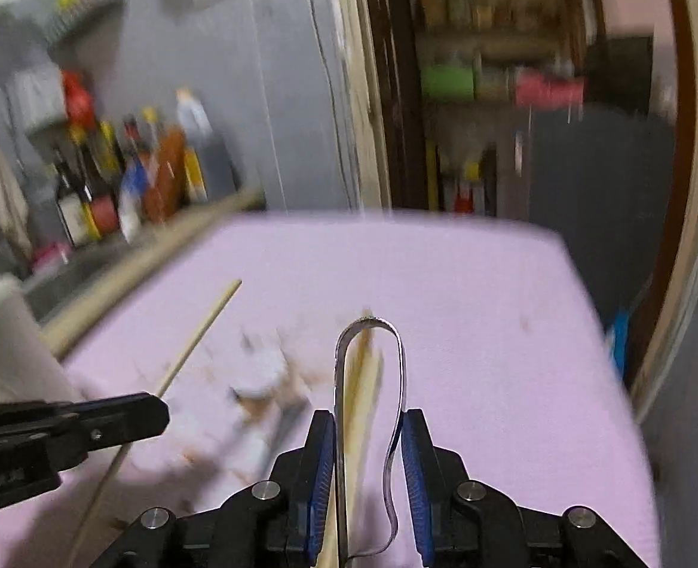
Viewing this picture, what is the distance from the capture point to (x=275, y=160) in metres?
0.723

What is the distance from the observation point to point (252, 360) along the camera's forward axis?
0.261m

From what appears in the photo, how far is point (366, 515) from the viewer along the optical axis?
145 millimetres

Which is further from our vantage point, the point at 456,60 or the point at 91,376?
the point at 456,60

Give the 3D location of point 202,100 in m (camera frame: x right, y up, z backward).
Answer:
(-0.319, 0.406, -0.687)

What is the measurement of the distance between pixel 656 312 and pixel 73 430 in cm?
103.9

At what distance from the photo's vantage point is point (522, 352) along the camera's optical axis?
0.227 m

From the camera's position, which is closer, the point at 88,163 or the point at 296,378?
the point at 296,378

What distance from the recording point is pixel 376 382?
0.225 metres

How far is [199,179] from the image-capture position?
0.669m

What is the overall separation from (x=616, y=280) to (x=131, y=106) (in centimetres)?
149.1

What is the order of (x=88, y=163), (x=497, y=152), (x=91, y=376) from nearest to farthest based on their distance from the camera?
1. (x=91, y=376)
2. (x=88, y=163)
3. (x=497, y=152)

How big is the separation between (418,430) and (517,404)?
0.120 metres

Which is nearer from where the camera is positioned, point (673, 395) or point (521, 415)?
point (521, 415)

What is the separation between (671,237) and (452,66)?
1.361 m

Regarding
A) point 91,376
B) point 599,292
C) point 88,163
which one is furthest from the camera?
point 599,292

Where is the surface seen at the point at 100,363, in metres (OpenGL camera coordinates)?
(-0.242, -0.068, -0.290)

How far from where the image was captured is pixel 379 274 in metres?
0.345

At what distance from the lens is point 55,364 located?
0.187 metres

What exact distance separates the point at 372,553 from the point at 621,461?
138mm

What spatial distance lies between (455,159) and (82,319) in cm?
183.7

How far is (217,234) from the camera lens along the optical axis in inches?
20.16

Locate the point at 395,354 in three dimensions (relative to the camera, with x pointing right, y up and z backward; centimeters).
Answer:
(3.2, -4.8, -24.7)
